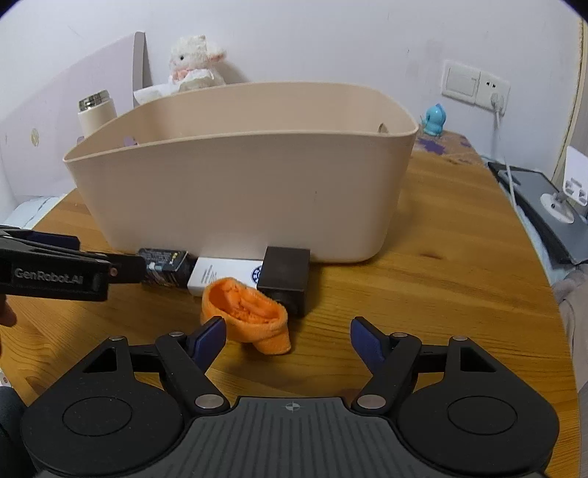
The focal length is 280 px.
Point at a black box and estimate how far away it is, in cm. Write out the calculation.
Pixel: (285, 279)
Edge pixels: (259, 277), (307, 284)
Span in the image = √((307 − 259)² + (284 − 277)²) = 49 px
Actual span ≈ 3.3 cm
Depth = focal length × actual span ÷ span in the image = 280 × 3.3 ÷ 49 = 18.9 cm
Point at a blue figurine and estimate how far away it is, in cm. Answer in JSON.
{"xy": [434, 121], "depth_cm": 47.1}
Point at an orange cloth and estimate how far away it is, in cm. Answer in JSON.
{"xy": [246, 316], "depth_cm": 17.6}
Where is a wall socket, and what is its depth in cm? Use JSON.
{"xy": [496, 99], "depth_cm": 42.6}
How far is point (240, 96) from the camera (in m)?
0.30
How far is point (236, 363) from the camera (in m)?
0.17
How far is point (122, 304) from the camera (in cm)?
20.5
